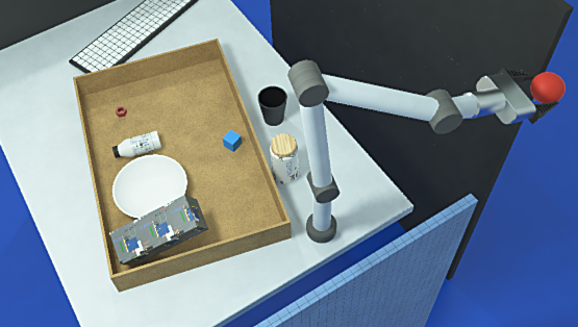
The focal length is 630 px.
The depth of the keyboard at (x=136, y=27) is 1.8 m.
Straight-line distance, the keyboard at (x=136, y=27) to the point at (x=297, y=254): 0.9 m.
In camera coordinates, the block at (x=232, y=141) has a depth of 1.6 m.
